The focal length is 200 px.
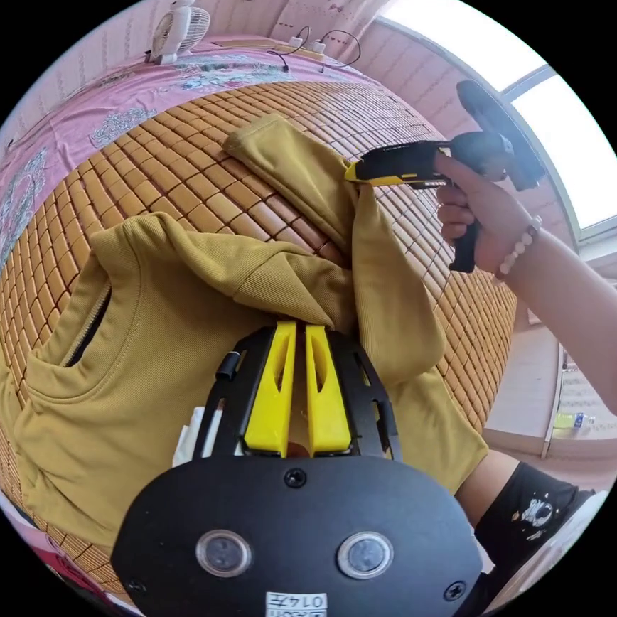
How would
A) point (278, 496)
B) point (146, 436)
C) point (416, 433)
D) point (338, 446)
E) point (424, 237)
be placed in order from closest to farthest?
point (278, 496) < point (338, 446) < point (146, 436) < point (416, 433) < point (424, 237)

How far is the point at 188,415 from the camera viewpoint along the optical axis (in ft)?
0.43

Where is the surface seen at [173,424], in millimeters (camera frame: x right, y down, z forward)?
(-112, 94, 125)

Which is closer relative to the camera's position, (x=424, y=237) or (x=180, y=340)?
(x=180, y=340)

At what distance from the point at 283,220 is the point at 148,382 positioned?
0.655ft

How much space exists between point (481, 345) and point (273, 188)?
463 mm

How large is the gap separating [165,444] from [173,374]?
64 mm

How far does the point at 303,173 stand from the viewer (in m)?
0.21

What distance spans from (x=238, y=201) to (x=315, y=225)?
3.44 inches

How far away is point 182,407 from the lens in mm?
132

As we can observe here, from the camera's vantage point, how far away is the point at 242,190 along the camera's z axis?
0.641 ft

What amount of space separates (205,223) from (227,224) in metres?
0.02

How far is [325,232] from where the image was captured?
0.700 feet

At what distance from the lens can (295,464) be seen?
0.154ft

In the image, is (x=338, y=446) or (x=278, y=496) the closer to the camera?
(x=278, y=496)

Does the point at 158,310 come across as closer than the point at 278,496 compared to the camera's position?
No

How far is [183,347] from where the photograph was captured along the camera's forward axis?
14.3cm

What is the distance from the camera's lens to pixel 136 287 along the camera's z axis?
0.14 meters

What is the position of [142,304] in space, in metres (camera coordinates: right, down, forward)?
(-0.142, -0.006, 0.136)

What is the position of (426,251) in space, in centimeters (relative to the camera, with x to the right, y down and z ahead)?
(17.6, -8.8, 26.5)

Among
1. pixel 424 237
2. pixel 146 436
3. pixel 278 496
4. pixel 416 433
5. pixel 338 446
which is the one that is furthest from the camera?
pixel 424 237

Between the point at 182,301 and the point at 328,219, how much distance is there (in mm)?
170

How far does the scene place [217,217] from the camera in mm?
180
